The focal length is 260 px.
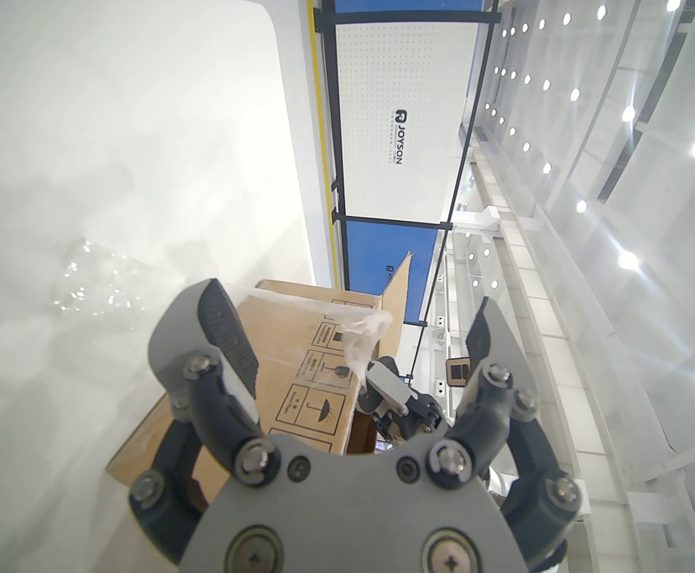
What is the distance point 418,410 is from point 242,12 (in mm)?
409

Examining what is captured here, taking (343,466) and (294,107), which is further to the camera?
(294,107)

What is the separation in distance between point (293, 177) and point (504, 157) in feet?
23.881

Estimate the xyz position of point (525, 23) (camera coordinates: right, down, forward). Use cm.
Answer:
(326.1, -503.5, 438.7)

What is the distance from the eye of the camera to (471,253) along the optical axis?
677.6 centimetres

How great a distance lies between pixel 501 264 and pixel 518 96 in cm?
371.7

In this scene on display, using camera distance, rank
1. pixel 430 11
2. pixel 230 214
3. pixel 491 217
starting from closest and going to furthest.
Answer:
pixel 230 214
pixel 430 11
pixel 491 217

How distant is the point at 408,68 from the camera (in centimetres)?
171.7

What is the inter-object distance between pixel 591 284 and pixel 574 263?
1.602 feet

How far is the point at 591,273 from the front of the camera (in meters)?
4.070

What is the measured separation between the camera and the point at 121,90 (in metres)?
0.148

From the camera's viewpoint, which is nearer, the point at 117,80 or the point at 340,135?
the point at 117,80

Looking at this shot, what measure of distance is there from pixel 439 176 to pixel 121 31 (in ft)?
7.664

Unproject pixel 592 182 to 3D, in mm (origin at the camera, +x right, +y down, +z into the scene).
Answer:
(3775, -1668, 3869)

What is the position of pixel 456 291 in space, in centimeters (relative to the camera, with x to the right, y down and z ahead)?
(265.8, 12.5, 669.6)

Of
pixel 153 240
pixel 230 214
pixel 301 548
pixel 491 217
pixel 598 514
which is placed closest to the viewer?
pixel 301 548

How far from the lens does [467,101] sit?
1844 mm

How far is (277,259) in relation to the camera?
0.376 meters

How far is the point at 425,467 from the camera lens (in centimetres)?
5.8

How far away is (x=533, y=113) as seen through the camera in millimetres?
4976

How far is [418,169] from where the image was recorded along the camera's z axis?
7.097 feet

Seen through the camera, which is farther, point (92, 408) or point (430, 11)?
point (430, 11)

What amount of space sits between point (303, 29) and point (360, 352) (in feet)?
6.875
